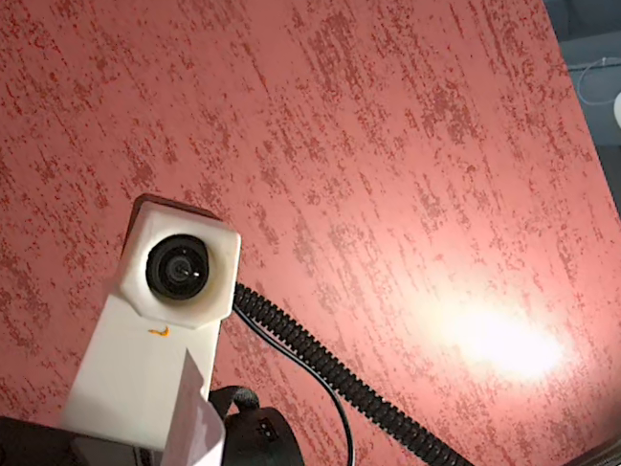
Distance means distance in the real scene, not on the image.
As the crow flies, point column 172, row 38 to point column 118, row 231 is 0.197 metres.
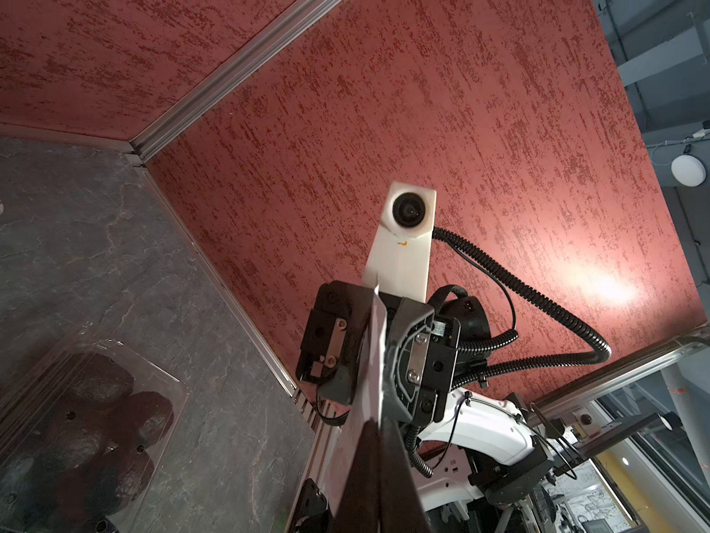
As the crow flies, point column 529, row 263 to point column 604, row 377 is 0.337 metres.
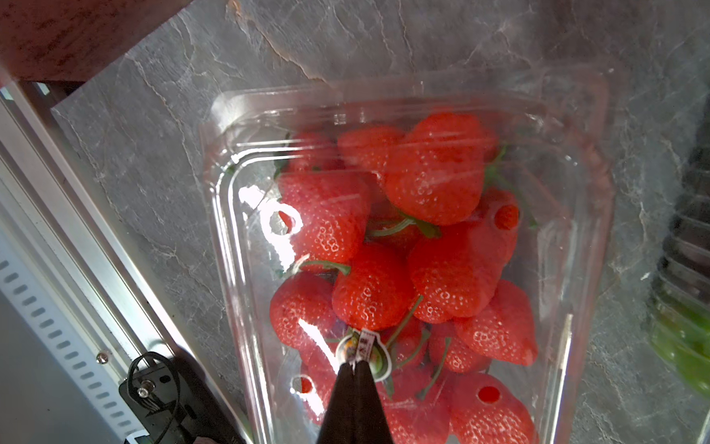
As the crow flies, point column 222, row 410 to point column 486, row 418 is 0.221 metres.
